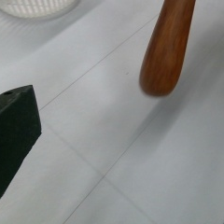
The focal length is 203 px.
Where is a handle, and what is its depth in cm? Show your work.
Location: (164, 51)
Opposite edges: (149, 42), (184, 50)
Size in pixels = sqrt((184 - 149)^2 + (50 - 42)^2) = 36 px
Real size: about 2.6 cm
Depth = focal length * real size / size in pixels = 203 * 2.6 / 36 = 14.7 cm
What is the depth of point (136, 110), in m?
0.220
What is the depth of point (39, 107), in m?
0.208
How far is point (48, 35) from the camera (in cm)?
25.1
